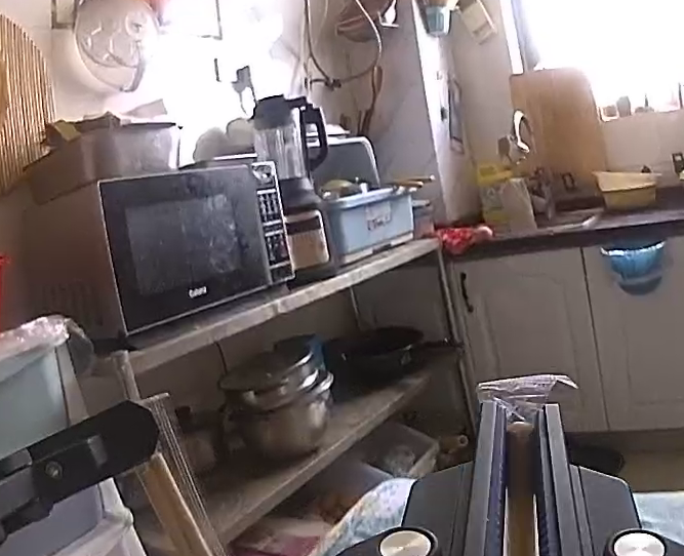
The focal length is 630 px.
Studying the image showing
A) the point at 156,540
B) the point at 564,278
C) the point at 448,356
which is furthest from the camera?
the point at 448,356

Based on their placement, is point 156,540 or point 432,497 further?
point 156,540

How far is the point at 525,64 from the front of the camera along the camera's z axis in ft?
7.521

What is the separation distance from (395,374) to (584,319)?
56.7 centimetres

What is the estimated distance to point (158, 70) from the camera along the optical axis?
1.486 meters

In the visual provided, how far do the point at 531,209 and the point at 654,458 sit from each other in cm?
91.3

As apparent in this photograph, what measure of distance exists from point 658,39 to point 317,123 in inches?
54.42

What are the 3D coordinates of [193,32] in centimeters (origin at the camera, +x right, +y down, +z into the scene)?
(-44.8, -66.7, 164.7)

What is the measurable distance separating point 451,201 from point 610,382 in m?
0.861

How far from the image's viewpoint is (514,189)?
207.0 cm

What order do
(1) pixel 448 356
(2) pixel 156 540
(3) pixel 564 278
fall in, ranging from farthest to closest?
(1) pixel 448 356
(3) pixel 564 278
(2) pixel 156 540

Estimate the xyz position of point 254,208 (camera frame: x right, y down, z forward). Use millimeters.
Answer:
(-187, -142, 1316)

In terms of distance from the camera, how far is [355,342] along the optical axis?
1894 mm

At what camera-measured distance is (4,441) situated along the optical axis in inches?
33.01

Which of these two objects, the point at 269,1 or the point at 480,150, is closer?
the point at 269,1

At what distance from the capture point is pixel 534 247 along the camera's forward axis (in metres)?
1.761

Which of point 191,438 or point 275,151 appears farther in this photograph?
point 275,151

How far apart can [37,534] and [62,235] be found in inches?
20.20

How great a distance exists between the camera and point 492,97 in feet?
7.491

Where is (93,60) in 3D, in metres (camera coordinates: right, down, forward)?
(-0.620, -0.496, 1.363)

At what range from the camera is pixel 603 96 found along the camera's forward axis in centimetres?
213.1

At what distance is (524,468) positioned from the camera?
108mm

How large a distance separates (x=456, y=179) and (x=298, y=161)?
37.32 inches
